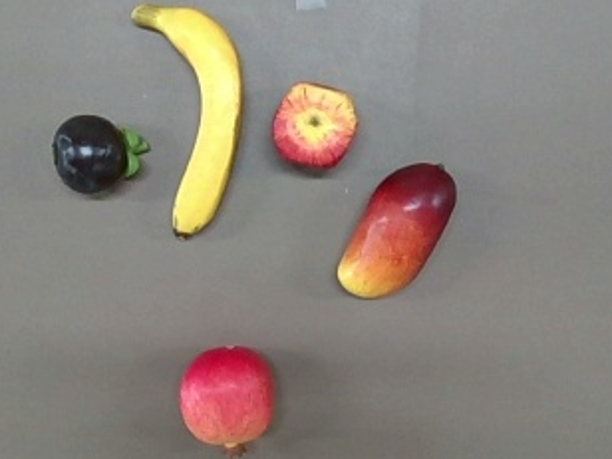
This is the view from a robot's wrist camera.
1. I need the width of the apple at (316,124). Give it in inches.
2.5 in.
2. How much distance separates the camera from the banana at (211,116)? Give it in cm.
60.7 cm.
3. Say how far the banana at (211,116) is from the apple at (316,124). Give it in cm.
8.6 cm.
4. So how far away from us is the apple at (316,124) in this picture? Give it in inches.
22.9 in.
